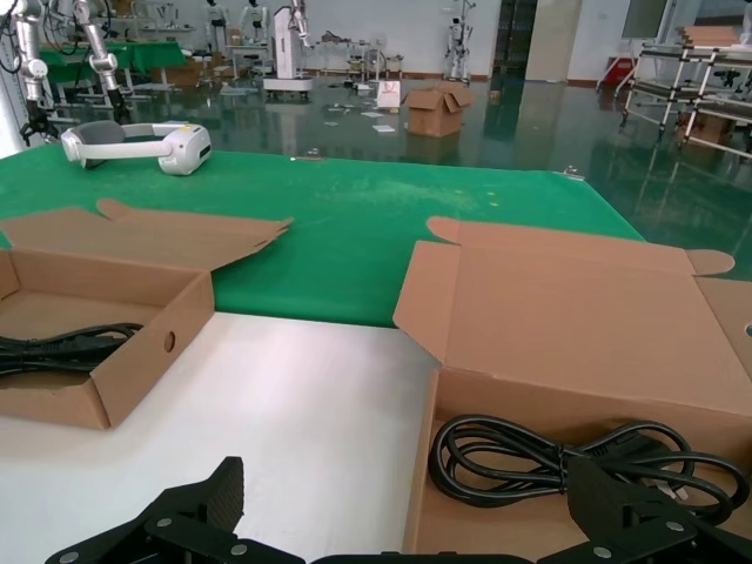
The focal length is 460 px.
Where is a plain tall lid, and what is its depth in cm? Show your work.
Position in the image: (196, 241)
Edge pixels: (10, 218), (263, 247)
Apparent size = √((263 - 10)² + (247 - 218)²) = 255 px
Physical size ≈ 31.2 cm
Distance = focal length × physical size / apparent size = 460 × 31.2 / 255 = 56.3 cm
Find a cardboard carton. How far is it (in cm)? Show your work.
Position in the image: (437, 106)
Edge pixels: (439, 82), (439, 136)
Apparent size = 136 - 82 = 54 px
Physical size ≈ 40.2 cm
Distance = focal length × physical size / apparent size = 460 × 40.2 / 54 = 342.4 cm
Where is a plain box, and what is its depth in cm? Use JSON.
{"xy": [572, 335], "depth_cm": 37.1}
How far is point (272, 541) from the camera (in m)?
0.28
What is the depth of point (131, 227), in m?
0.63
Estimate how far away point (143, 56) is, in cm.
485.4
